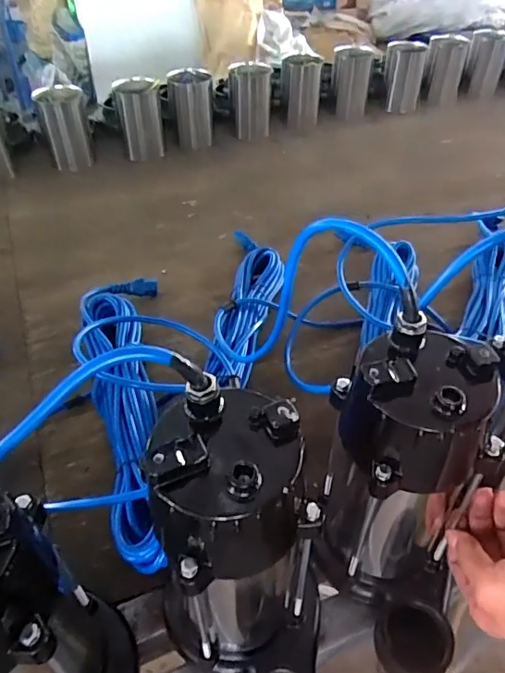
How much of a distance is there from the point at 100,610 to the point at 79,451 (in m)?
0.18

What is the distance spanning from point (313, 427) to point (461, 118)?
101.5cm

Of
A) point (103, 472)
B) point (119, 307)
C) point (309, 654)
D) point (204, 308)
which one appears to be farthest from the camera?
point (204, 308)

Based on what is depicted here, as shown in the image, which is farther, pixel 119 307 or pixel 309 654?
pixel 119 307

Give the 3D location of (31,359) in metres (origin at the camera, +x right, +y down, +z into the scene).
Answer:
(-0.274, 0.028, 0.640)

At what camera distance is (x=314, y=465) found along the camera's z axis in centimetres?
54.3

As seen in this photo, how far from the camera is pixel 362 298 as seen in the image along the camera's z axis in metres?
0.66

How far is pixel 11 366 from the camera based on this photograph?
63.8 cm

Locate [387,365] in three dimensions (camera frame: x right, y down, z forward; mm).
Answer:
(81, 17, 307)

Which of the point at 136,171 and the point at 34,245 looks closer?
the point at 34,245

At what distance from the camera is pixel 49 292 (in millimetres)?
780

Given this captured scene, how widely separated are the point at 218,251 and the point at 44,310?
0.28 metres

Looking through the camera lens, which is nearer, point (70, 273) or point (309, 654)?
point (309, 654)

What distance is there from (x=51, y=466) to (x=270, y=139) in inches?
33.41

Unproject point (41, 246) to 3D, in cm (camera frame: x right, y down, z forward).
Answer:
(-35.6, -15.2, 86.7)

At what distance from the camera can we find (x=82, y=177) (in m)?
1.04

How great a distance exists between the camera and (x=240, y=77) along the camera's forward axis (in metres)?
1.07

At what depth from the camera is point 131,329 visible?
1.994 ft

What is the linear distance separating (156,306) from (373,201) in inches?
18.66

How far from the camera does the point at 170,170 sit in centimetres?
106.6

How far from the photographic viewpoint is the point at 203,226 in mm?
877

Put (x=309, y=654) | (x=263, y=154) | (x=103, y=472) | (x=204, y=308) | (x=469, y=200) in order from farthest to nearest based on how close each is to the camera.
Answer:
1. (x=263, y=154)
2. (x=469, y=200)
3. (x=204, y=308)
4. (x=103, y=472)
5. (x=309, y=654)

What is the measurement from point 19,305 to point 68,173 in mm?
420
